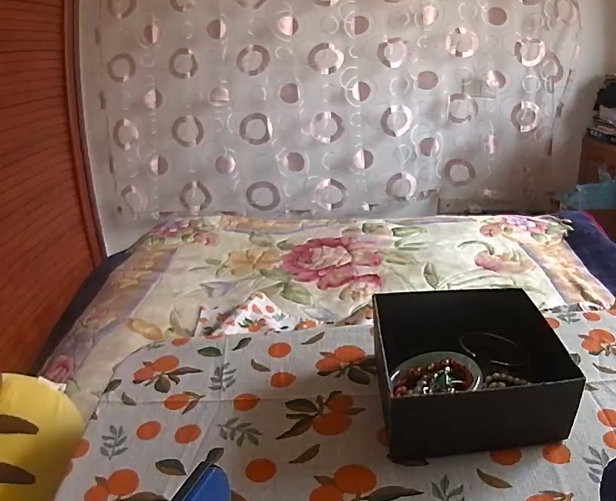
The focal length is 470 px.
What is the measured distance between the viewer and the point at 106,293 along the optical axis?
1048 mm

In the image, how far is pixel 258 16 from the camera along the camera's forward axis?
1.908 meters

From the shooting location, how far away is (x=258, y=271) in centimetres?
121.4

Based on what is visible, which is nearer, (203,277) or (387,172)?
(203,277)

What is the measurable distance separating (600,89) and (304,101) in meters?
1.468

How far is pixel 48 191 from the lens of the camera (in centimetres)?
105.0

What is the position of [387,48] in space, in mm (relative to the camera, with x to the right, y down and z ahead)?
(311, -923, 1948)

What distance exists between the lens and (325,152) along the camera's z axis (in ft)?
7.001

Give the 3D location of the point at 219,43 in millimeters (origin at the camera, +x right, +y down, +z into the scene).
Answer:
(-443, -944, 1953)

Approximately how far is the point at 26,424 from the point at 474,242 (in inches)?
46.30

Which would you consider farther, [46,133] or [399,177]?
[399,177]

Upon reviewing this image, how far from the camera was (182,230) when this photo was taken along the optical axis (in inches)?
56.59

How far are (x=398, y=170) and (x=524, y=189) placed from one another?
0.637m

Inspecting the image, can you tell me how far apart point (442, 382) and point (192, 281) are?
35.84 inches

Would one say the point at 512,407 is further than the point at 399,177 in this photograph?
No

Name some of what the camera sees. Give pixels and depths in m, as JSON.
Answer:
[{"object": "bed", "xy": [342, 265], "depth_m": 1.195}, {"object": "open black box", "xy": [478, 394], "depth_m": 0.244}]

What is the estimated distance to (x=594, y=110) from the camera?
197.4cm

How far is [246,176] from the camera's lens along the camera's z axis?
7.144 feet
